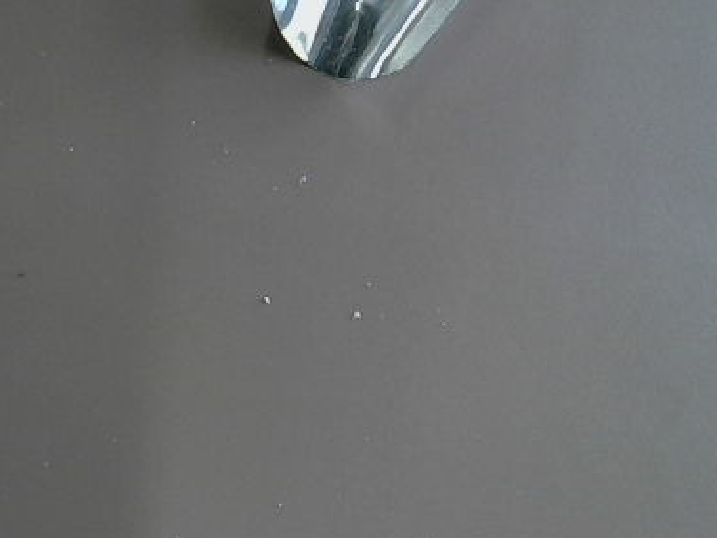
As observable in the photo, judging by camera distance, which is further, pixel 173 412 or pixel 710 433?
pixel 710 433

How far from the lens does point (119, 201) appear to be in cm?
37.6

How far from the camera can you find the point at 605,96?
403mm

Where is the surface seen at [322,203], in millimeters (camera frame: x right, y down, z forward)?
(-16, -28, 386)

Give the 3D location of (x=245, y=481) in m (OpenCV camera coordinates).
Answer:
(-0.048, 0.091, 0.375)

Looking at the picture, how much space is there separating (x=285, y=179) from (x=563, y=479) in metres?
0.18

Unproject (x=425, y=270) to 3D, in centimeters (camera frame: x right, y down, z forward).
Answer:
(2.9, 0.1, 38.9)

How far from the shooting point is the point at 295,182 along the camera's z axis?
385 millimetres

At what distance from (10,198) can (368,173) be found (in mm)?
156

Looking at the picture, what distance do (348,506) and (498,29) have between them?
218mm

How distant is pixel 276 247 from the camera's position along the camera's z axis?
1.255 ft

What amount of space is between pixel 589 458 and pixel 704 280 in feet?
0.30

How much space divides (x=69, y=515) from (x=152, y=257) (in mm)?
116

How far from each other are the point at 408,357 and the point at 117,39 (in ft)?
0.62

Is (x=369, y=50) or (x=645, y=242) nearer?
(x=369, y=50)

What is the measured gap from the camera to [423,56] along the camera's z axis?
395 millimetres

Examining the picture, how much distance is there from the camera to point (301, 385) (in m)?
0.38

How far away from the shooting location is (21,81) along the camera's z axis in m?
0.37

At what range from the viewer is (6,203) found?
370mm

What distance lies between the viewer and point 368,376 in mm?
384

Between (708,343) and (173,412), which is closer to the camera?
(173,412)
